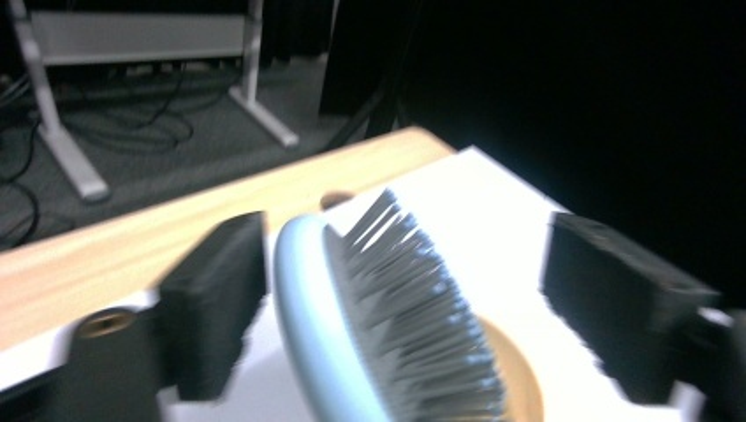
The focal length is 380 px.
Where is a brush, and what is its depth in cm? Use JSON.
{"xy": [393, 356], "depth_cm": 8.2}
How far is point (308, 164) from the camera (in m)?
0.466
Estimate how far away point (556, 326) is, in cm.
35.0
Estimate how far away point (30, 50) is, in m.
1.087
